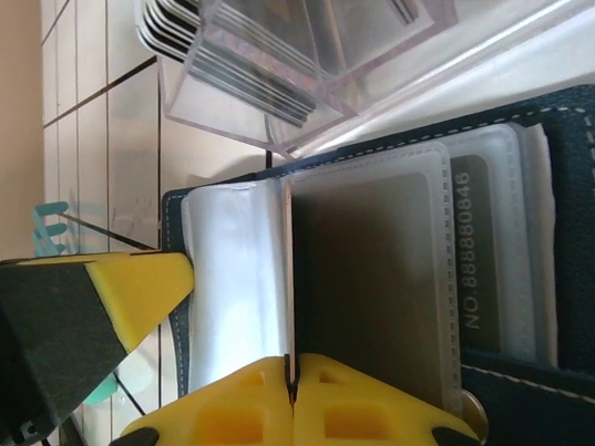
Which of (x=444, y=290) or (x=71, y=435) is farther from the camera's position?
(x=71, y=435)

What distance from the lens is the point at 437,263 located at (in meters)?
0.085

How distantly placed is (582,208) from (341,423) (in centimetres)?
5.1

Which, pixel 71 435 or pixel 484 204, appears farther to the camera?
pixel 71 435

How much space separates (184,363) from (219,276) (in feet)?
0.161

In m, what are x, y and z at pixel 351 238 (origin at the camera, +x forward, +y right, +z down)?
(0.102, 0.012, 0.004)

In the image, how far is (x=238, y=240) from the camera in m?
0.141

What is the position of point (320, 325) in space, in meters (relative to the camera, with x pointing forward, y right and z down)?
(0.111, 0.006, 0.026)

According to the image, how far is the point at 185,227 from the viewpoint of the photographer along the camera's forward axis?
16.9cm

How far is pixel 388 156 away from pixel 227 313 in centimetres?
8.3

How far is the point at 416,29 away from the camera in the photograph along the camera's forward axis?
0.308ft

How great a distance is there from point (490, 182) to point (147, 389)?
23.3cm

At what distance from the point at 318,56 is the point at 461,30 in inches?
1.59

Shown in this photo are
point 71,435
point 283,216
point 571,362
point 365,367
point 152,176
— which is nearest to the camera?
point 571,362

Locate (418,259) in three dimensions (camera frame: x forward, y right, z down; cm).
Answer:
(8.8, 2.4, 0.7)

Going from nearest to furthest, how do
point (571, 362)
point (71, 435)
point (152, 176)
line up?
1. point (571, 362)
2. point (152, 176)
3. point (71, 435)

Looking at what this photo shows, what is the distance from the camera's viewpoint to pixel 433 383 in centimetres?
8.6

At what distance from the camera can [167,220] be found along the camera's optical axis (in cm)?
18.2

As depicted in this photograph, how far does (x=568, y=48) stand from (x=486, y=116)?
0.052 ft

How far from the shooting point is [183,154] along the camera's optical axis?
19.5cm

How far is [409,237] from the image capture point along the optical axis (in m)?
0.090

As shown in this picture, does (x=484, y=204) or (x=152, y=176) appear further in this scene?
(x=152, y=176)

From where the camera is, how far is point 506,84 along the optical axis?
8.0cm
